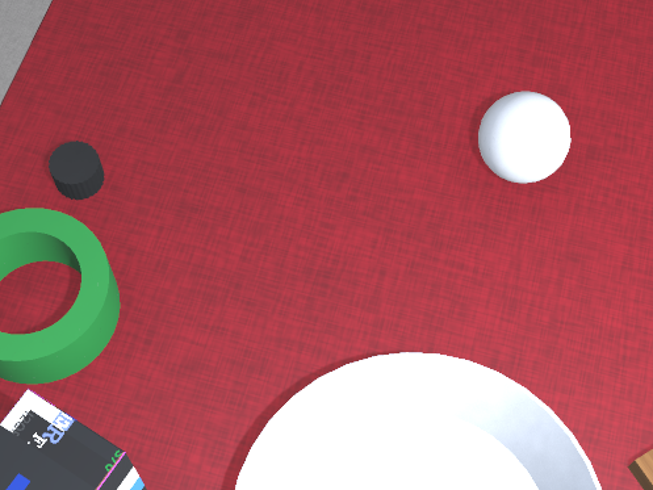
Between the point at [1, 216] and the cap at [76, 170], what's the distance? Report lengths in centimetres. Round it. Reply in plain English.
The cap at [76, 170] lies at a distance from the point at [1, 216] of about 7 cm.
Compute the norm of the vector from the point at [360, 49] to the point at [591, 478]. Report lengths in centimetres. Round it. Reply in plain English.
The straight-line distance between the point at [360, 49] and the point at [591, 478] is 39 cm.
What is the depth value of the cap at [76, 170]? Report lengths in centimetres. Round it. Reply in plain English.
The cap at [76, 170] lies at roughly 79 cm from the camera.
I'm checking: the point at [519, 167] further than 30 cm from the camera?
Yes.
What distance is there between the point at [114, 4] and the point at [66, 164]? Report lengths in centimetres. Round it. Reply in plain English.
The distance of the point at [114, 4] from the point at [66, 164] is about 17 cm.
